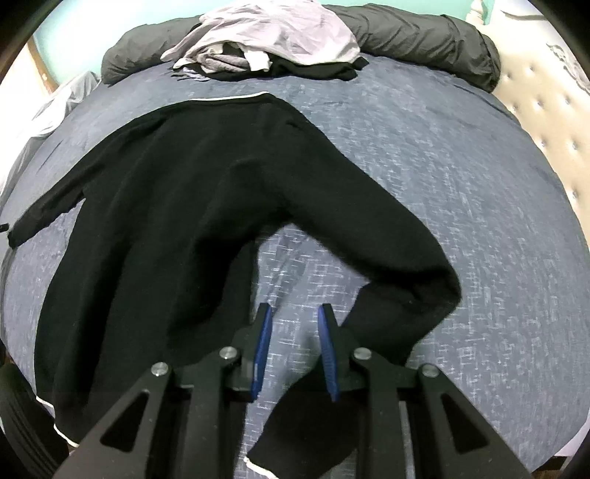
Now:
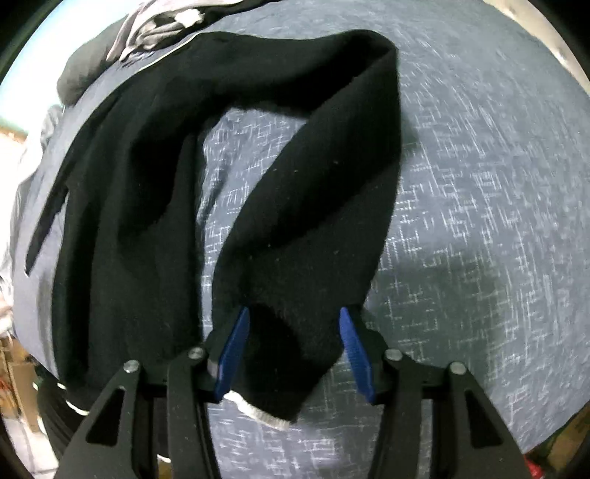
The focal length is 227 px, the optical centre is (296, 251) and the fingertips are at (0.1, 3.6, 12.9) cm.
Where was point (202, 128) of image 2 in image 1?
[259, 233]
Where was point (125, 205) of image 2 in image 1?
[180, 298]
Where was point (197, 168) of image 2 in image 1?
[252, 280]
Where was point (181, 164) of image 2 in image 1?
[238, 269]
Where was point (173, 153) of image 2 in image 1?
[230, 254]
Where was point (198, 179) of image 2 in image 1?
[252, 294]
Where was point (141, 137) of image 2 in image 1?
[210, 233]
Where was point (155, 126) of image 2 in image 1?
[226, 226]
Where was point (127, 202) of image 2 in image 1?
[182, 296]
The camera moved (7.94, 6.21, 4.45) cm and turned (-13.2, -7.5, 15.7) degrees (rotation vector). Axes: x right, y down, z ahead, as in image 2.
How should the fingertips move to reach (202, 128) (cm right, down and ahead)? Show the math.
Match in image 1: (259, 233)
Lens distortion: too large to triangulate
Depth by eye ≈ 19.6 cm
Right of the camera ≈ -9.8 cm
Down from the camera ≈ -12.9 cm
From the fingertips = (right, down, depth) - fingertips = (-9.8, -12.9, 19.6) - (0.1, 3.6, 12.9) = (-9.9, -16.5, 6.7) cm
Between the fingers? no
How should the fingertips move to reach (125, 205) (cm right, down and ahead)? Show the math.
Match in image 1: (180, 298)
Lens distortion: too large to triangulate
Depth by eye ≈ 15.5 cm
Right of the camera ≈ -15.1 cm
Down from the camera ≈ -4.1 cm
From the fingertips = (right, down, depth) - fingertips = (-15.1, -4.1, 15.5) - (0.1, 3.6, 12.9) = (-15.2, -7.7, 2.6) cm
Between the fingers? no
